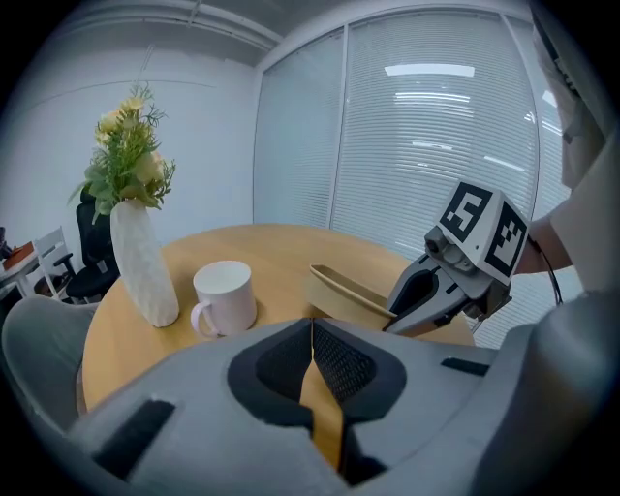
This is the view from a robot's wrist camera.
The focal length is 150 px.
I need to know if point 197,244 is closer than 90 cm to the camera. yes
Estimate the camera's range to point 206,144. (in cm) 117.8 cm
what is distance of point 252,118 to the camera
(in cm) 129.2 cm
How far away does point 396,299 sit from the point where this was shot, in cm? 17.3 cm
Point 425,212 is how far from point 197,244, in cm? 103.1 cm
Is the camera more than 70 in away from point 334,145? no
